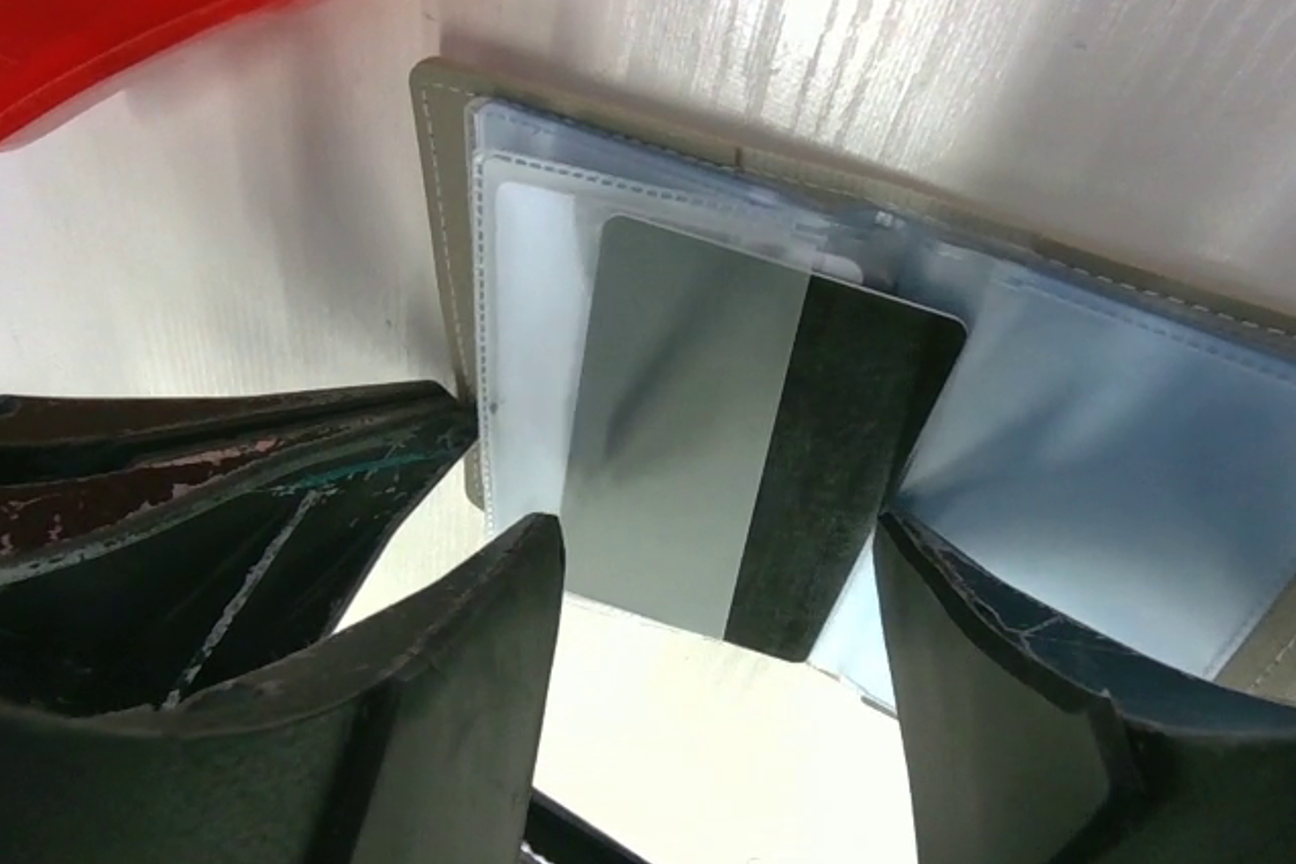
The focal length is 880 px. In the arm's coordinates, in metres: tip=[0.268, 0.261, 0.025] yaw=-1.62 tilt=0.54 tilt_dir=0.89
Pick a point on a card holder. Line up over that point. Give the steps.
Card holder: at (936, 253)
Going straight down, the gripper lands at: (753, 480)
Gap right in the picture ≈ 0.028 m
Gap up in the picture ≈ 0.047 m
Picture right, in the arm's axes = (cos(yaw), sin(yaw)) = (cos(-1.62), sin(-1.62)) = (-0.049, -0.999)
Picture up, in the arm's axes = (-sin(yaw), cos(yaw)) = (0.999, -0.049)
Move = gap right × picture right + gap up × picture up = 0.028 × (-0.049, -0.999) + 0.047 × (0.999, -0.049) = (0.046, -0.030) m
Target = tip + move = (0.268, 0.261) + (0.046, -0.030) = (0.314, 0.231) m
Length of the move = √(0.046² + (-0.030)²) = 0.055 m
Lined up before moving (within 0.02 m)? 0.055 ≥ 0.02, so no
